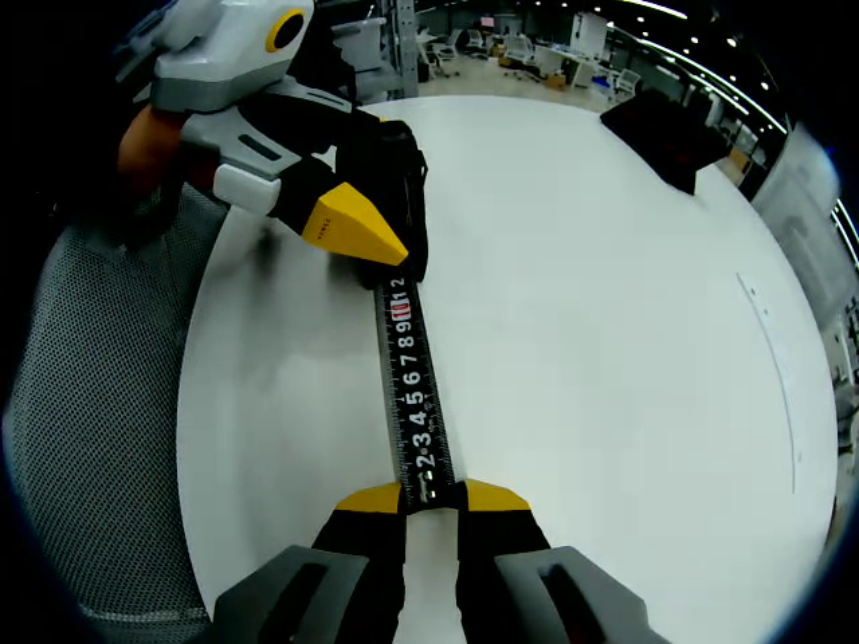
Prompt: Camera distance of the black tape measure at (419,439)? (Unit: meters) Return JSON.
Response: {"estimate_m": 0.113}

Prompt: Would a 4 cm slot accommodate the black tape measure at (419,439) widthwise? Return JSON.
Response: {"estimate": true}

